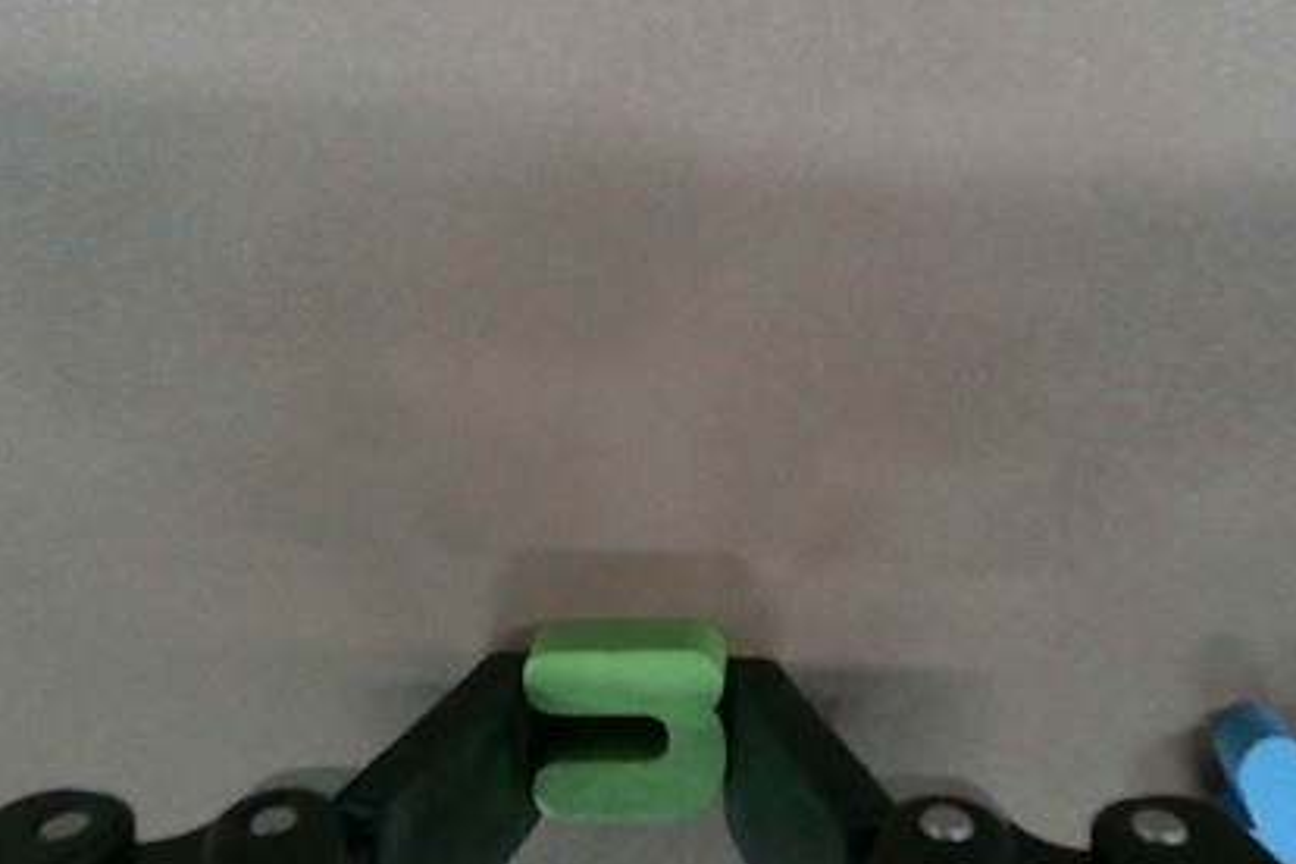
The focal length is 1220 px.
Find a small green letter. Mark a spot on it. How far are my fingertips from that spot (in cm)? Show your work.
Where the fingertips would meet: at (632, 760), depth ≈ 16.4 cm
Small green letter: at (640, 743), depth ≈ 14.6 cm
Forward = object depth - fingertip depth = 14.6 - 16.4 = -1.8 cm
Right of the fingertips ≈ 0.2 cm
Down from the fingertips ≈ -0.9 cm
Straight-line distance = sqrt(forward^2 + right^2 + down^2) = sqrt((-1.8)^2 + 0.2^2 + (-0.9)^2) = 2.0 cm
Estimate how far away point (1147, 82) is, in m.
0.13
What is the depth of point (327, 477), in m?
0.15
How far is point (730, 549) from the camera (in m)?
0.15
